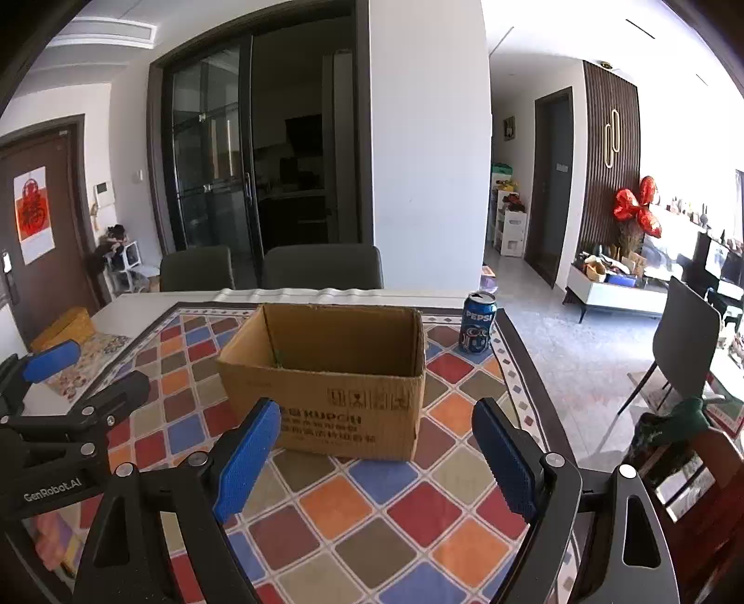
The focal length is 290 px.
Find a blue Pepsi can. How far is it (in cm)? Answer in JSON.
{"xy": [479, 311], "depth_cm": 47.8}
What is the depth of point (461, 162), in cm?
120.3
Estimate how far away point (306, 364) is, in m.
0.440
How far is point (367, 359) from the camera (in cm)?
42.3
